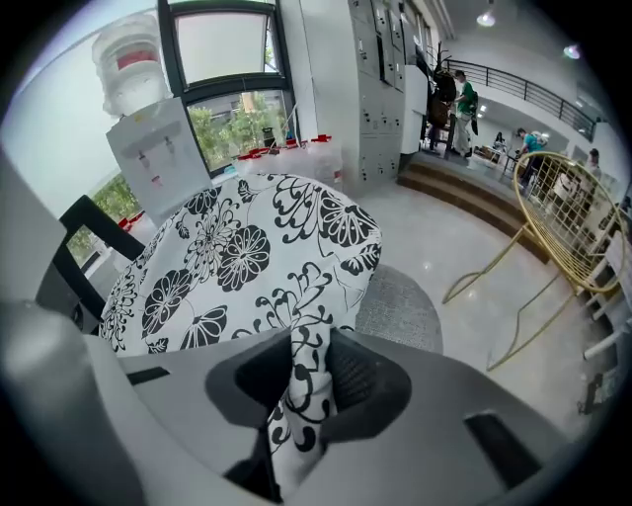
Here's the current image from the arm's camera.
### Guess how far the point at (217,212) is from the lens.
18.5 cm

### How far back from the lens is the point at (281,126)?
118.9 cm

### I want to know how far the point at (184,228) is from the camera.
18.0 cm

